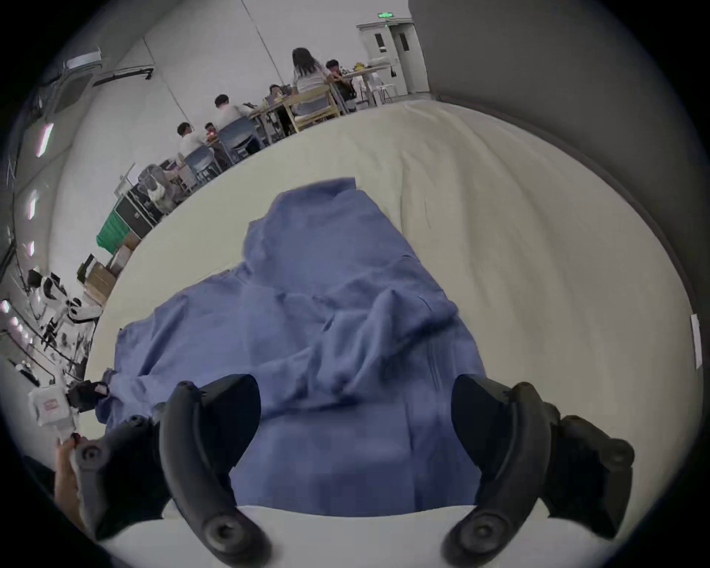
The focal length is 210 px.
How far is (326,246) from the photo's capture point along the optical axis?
0.206 metres

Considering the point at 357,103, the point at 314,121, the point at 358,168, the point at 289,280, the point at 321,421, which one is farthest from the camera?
the point at 357,103

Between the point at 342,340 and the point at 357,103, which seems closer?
the point at 342,340

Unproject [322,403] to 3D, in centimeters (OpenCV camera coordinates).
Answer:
(-2.1, 7.8, 12.3)

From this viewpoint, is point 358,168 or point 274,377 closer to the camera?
point 274,377

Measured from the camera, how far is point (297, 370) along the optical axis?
13.6 cm

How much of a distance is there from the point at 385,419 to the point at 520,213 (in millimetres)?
231

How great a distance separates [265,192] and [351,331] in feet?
1.255

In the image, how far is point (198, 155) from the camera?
208.4cm

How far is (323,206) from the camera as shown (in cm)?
24.6

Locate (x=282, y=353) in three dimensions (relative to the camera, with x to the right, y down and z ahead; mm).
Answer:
(-56, 54, 153)

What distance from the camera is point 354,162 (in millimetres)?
336

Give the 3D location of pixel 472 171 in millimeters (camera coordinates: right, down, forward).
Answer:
(158, -152, 229)

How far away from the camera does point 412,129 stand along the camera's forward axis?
38.0 cm

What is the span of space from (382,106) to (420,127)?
0.507 metres

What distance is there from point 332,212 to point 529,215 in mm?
224

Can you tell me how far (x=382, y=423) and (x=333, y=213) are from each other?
8.30 inches

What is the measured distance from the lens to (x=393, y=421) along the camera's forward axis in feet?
0.356

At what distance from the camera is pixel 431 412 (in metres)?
0.106

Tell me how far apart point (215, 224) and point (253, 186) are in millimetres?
138

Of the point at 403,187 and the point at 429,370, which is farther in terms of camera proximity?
the point at 403,187

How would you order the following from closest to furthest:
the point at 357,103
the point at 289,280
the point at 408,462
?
the point at 408,462 < the point at 289,280 < the point at 357,103

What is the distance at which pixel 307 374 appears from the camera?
0.133 metres
